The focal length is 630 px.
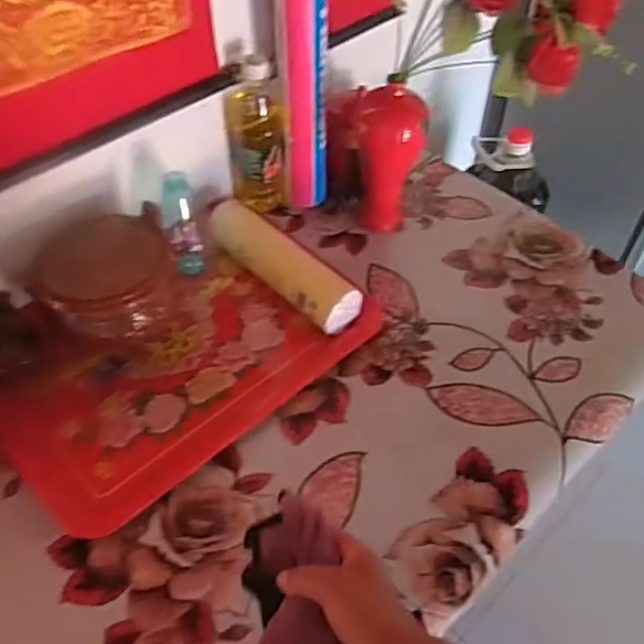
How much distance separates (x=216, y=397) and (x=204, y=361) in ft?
0.182

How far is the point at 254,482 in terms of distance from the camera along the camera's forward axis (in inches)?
25.34

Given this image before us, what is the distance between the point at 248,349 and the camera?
0.768m

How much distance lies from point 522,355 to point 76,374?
51.9 centimetres

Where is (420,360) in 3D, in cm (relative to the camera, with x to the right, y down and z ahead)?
(11.8, 4.7, 75.3)

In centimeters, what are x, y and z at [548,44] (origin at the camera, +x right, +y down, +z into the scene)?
(21.8, -26.4, 62.6)

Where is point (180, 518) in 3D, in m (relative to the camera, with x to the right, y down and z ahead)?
(-0.142, 0.199, 0.626)

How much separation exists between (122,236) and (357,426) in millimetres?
333

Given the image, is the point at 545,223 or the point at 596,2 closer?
the point at 596,2

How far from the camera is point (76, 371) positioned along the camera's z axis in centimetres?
73.0

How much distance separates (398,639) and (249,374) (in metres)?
0.397

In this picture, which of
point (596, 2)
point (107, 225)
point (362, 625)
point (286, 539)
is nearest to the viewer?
point (362, 625)

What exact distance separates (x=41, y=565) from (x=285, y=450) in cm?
26.0

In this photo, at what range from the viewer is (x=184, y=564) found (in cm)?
60.0

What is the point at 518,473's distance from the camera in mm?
649

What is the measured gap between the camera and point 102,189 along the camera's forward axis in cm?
78.0

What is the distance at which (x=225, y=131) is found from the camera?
85.2 centimetres

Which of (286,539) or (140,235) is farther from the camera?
(140,235)

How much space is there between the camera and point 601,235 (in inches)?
46.38

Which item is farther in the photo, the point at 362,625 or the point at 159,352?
the point at 159,352

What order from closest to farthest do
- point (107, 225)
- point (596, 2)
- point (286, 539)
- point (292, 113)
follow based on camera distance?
point (286, 539), point (596, 2), point (107, 225), point (292, 113)

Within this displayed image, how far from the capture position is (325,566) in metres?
0.447

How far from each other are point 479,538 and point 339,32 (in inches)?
28.78
